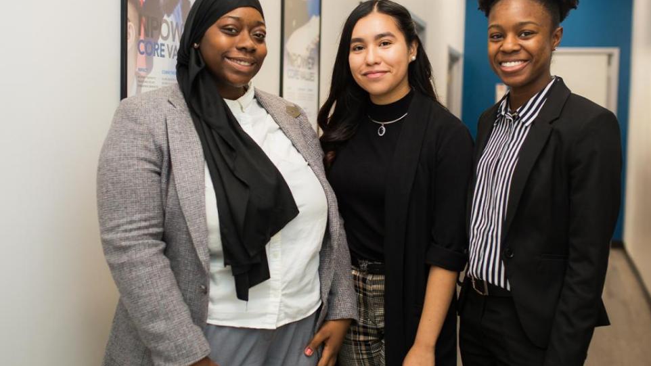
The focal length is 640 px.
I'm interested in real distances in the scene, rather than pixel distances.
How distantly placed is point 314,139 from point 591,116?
632 mm

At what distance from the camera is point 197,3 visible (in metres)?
1.32

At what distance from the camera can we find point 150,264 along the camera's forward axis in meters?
1.18

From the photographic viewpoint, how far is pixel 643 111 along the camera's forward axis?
5.48 metres

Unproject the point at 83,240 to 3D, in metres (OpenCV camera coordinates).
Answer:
(-0.62, 0.15, 1.64)

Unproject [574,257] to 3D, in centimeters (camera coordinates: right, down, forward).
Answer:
(51, 15, 131)

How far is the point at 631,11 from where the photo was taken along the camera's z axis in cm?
679

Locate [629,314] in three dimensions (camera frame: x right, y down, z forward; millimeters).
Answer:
(2055, 887, 4369)

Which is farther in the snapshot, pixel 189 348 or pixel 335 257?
pixel 335 257

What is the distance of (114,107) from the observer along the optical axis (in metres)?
1.76

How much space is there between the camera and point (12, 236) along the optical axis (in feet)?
4.68

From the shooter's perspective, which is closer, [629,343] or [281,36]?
[281,36]

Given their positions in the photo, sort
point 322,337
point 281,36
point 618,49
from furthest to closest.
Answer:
point 618,49 > point 281,36 > point 322,337

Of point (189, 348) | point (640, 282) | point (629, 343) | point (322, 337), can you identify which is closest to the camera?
point (189, 348)

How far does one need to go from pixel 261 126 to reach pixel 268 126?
0.06 feet

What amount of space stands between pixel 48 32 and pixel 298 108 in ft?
2.01

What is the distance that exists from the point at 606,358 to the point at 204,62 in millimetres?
3071

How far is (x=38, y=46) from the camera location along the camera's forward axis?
1464 millimetres

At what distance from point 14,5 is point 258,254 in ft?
2.54

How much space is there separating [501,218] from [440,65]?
16.1ft

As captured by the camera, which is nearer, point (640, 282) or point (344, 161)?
point (344, 161)

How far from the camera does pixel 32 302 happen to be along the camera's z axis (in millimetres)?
1500

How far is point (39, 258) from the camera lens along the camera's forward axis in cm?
151
